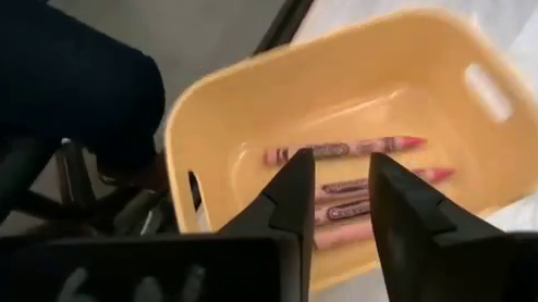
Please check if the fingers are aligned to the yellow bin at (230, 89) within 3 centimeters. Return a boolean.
False
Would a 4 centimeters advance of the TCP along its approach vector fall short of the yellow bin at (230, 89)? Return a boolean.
True
